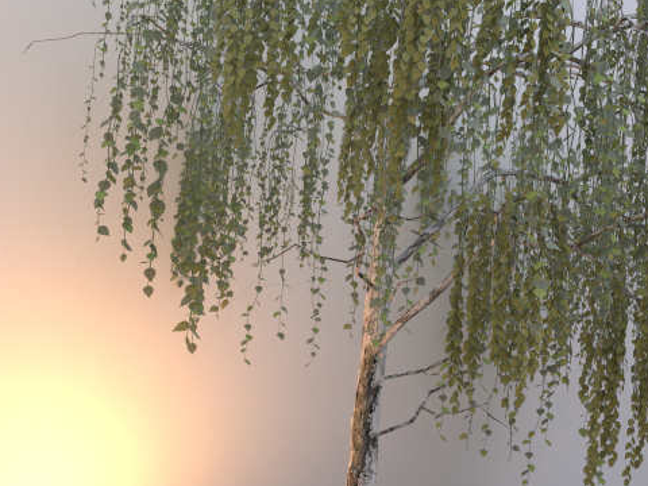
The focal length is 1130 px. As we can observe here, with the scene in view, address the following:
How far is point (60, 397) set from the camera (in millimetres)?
3572

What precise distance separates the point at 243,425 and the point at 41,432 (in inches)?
25.4

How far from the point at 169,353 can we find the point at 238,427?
34 cm

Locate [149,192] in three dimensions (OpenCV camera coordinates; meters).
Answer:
(-0.50, -0.14, 3.39)

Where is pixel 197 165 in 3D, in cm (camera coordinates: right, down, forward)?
(-33, -20, 312)

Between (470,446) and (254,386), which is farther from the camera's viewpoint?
(470,446)

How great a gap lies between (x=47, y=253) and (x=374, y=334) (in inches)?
39.8

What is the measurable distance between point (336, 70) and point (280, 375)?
134cm

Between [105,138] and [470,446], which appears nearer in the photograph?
[105,138]

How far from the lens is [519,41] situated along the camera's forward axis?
2556 mm

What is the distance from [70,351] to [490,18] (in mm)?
1806

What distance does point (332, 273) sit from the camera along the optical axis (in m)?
4.03

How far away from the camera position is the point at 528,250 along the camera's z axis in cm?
266

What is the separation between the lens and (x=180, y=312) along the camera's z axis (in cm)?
377

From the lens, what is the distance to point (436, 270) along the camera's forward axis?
4225 millimetres

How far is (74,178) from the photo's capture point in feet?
12.0

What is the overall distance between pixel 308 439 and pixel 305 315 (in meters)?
0.43

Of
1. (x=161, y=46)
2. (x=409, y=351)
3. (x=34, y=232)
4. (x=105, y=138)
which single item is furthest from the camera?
(x=409, y=351)

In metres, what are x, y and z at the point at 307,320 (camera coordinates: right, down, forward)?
(-0.06, 0.27, 3.97)

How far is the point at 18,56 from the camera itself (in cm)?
361

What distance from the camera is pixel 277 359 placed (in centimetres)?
391

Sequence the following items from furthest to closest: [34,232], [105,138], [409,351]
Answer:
[409,351] > [34,232] > [105,138]
